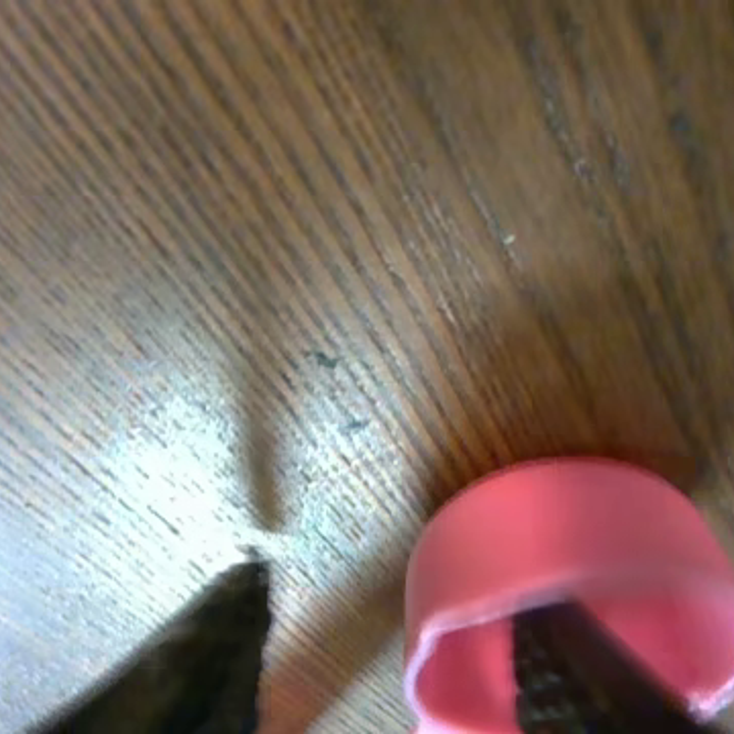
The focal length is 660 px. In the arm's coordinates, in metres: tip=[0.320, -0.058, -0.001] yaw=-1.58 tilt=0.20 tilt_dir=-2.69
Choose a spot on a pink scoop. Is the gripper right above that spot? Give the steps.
Pink scoop: pixel (567, 529)
Where the gripper would land: (390, 539)
Error right in the image ≈ 0.021 m
Error up in the image ≈ 0.019 m
Image right, in the arm's axes = (cos(yaw), sin(yaw)) = (cos(-1.58), sin(-1.58)) = (-0.009, -1.000)
Image up, in the arm's axes = (-sin(yaw), cos(yaw)) = (1.000, -0.009)
Move = error right × image right + error up × image up = 0.021 × (-0.009, -1.000) + 0.019 × (1.000, -0.009) = (0.019, -0.021) m
Goal = tip + move = (0.320, -0.058) + (0.019, -0.021) = (0.339, -0.079) m
Length of the move = √(0.019² + (-0.021)²) = 0.028 m
Lined up (within 0.02 m)? 0.028 ≥ 0.02, so no
